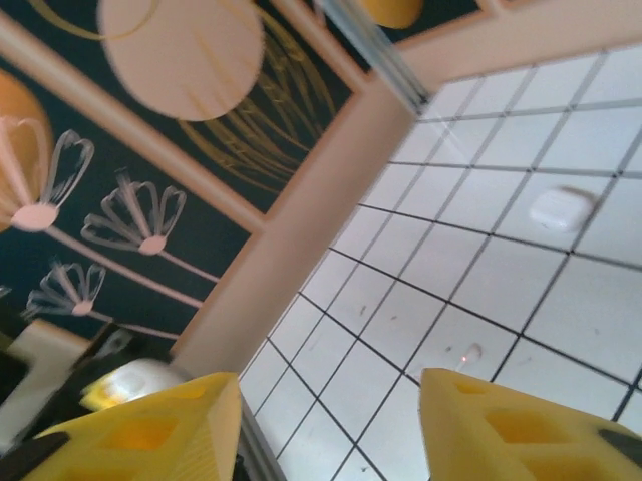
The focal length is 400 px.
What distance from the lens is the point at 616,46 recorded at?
0.511 metres

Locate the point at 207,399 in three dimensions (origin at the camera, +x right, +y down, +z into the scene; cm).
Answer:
(-2.2, 2.9, 7.5)

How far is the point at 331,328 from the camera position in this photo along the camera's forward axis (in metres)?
0.608

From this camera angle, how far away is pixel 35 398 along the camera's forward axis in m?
0.194

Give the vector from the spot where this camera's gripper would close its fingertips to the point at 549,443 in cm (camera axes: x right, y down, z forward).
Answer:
(3.3, -0.4, -3.3)

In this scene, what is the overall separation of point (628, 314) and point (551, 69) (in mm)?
406

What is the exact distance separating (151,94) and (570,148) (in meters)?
0.609

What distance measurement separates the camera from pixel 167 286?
2.298 feet

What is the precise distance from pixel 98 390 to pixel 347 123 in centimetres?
71.2

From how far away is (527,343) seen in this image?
384 millimetres

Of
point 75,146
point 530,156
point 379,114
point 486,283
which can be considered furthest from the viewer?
point 379,114

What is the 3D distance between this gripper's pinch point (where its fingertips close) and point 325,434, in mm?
456

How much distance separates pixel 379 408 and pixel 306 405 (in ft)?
0.428

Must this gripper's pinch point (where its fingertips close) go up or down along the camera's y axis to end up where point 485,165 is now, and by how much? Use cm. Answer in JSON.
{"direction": "up", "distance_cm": 14.8}

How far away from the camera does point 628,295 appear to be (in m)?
0.344

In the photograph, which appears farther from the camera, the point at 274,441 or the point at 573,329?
the point at 274,441

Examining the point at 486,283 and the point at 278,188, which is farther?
the point at 278,188

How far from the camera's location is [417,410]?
1.401 ft

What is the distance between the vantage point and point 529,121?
552 mm

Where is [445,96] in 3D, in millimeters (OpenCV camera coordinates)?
(238, -282, 750)

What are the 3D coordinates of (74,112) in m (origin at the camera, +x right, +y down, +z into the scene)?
(-0.370, -0.199, 0.591)

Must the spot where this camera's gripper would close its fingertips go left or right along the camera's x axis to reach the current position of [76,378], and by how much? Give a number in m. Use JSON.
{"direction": "left", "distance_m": 0.126}

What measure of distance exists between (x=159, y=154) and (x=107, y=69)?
5.64 inches

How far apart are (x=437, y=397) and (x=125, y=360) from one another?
0.172 metres

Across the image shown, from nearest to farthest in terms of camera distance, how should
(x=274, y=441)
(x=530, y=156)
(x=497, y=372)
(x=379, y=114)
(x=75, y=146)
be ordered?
(x=497, y=372), (x=530, y=156), (x=274, y=441), (x=75, y=146), (x=379, y=114)

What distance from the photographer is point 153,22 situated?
0.616 meters

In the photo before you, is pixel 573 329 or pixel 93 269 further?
pixel 93 269
